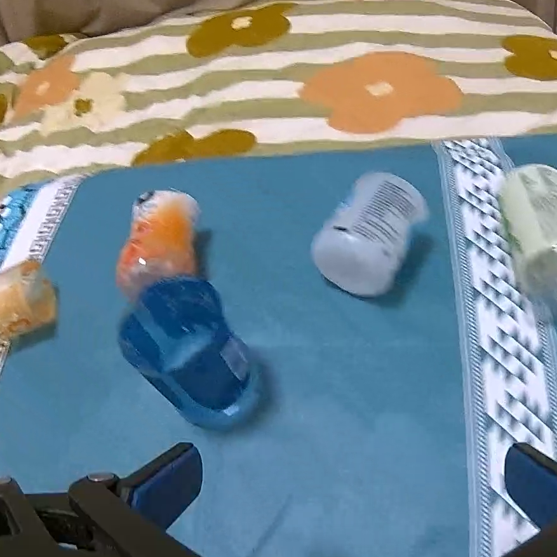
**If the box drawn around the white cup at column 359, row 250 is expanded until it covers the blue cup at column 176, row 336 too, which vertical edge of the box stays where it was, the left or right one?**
right

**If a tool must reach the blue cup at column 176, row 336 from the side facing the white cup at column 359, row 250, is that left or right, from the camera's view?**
right

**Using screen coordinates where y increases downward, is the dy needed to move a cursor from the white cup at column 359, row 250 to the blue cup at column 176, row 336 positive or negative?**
positive

